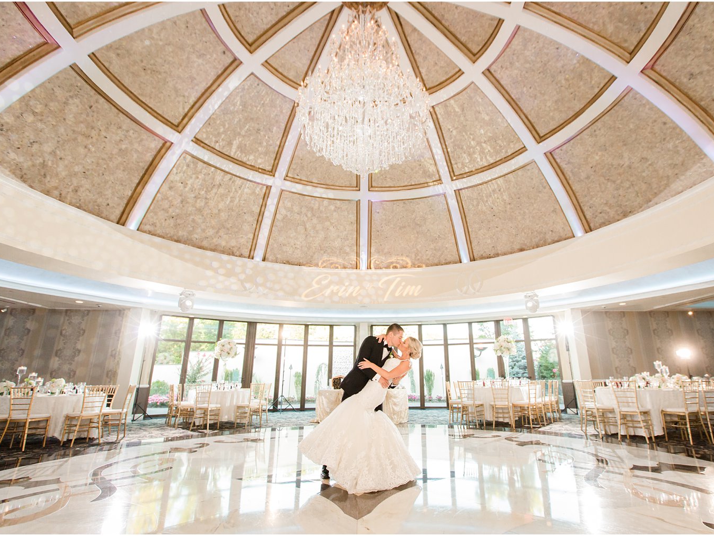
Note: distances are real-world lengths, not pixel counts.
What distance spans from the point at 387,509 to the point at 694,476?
11.4ft

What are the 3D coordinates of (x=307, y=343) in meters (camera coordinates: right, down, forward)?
(-1.68, 2.63, 12.70)

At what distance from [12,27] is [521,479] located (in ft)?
25.0

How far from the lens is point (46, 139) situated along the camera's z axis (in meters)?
5.35

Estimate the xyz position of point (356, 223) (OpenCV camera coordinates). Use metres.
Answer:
(0.00, -1.04, 8.52)

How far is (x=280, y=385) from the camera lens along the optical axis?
40.2 feet

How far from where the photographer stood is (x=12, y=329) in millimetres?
9997

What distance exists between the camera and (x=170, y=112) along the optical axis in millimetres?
6104

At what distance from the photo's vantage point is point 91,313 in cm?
1017

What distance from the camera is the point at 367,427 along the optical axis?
3374 mm

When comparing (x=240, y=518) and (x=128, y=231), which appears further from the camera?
(x=128, y=231)

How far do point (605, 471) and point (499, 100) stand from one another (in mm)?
5596

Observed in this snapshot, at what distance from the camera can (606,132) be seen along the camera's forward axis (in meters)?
5.68

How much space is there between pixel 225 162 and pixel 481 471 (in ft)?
21.5

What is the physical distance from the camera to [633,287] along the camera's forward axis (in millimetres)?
8292

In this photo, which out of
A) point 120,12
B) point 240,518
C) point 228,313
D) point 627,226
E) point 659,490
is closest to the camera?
point 240,518

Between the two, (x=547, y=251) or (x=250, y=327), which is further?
(x=250, y=327)

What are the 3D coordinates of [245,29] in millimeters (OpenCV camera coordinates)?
(-1616, -3476, 5371)

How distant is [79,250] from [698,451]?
32.3ft

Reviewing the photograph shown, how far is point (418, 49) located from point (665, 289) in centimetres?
775

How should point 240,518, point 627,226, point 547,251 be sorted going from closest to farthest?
point 240,518
point 627,226
point 547,251

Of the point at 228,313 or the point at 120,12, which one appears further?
the point at 228,313

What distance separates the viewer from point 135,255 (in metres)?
6.73
